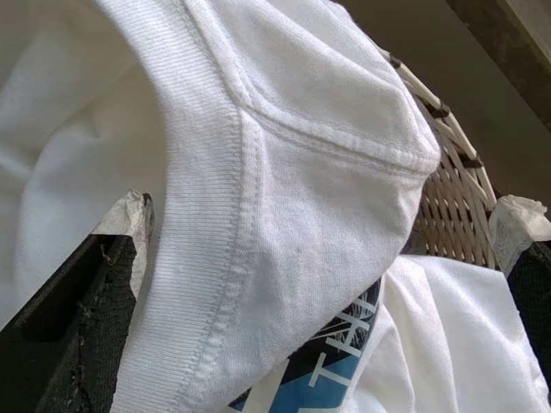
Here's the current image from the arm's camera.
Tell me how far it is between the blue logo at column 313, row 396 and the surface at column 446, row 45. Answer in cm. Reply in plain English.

Approximately 36.5 cm.

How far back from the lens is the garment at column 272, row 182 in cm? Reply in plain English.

The garment at column 272, row 182 sits about 11.5 cm away.

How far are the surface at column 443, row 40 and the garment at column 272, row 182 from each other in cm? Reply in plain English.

Somewhere around 36.3 cm.

